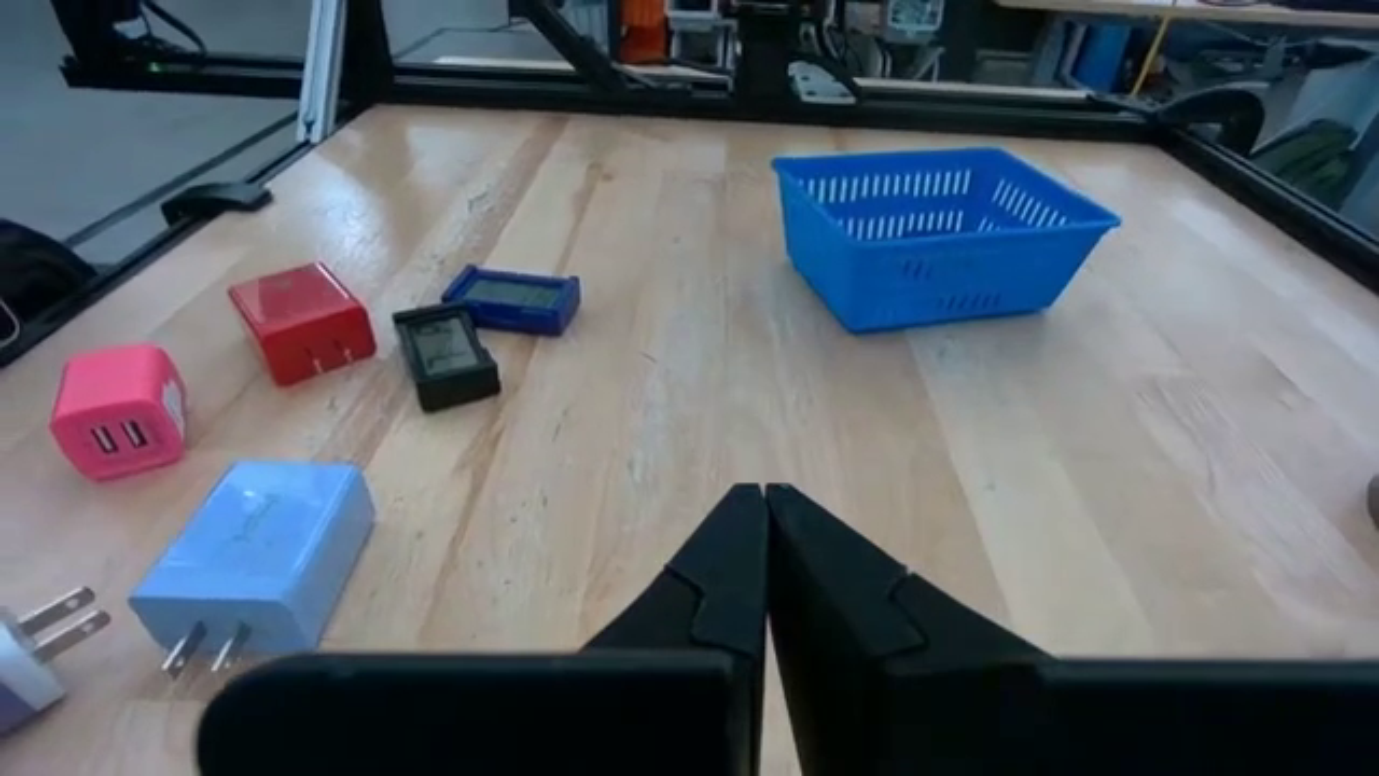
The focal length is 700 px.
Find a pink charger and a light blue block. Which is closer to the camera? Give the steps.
Pink charger: pixel (117, 423), depth: about 24.8 cm
Light blue block: pixel (255, 567), depth: about 19.5 cm
Depths: 19.5 < 24.8
Closer to the camera: light blue block
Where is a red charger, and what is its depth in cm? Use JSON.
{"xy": [304, 313], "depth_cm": 30.4}
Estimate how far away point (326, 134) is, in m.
0.554
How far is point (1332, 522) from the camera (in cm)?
26.8
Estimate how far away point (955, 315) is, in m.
0.366
